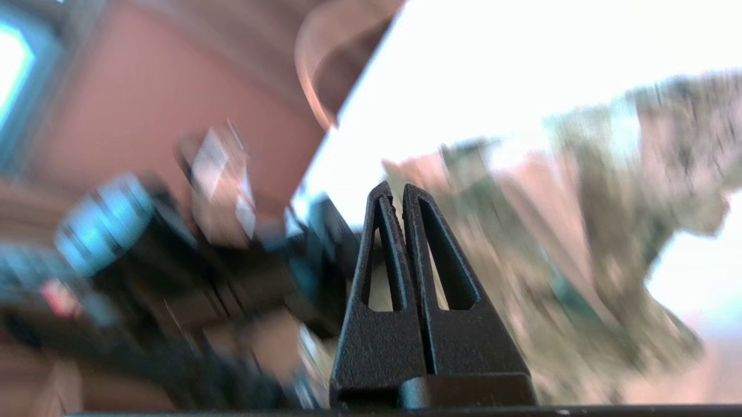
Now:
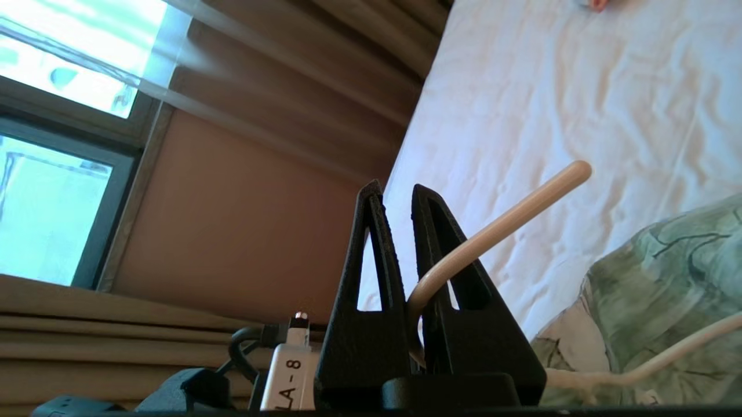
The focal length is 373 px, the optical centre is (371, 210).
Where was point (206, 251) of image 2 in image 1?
[142, 158]
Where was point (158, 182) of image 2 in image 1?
[93, 72]
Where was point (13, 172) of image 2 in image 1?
out of view
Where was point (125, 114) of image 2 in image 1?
out of view
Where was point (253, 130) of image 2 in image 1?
[208, 37]
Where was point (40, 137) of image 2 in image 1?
out of view
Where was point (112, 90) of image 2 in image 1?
out of view
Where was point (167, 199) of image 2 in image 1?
[102, 94]
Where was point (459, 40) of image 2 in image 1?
out of view
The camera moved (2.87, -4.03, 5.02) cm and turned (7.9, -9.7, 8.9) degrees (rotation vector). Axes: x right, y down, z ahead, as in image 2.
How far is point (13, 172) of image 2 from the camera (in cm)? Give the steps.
In image 1: out of view, so can't triangulate
Depth ≈ 115.8 cm
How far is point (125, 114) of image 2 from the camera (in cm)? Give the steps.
In image 1: out of view, so can't triangulate
Depth ≈ 125.2 cm
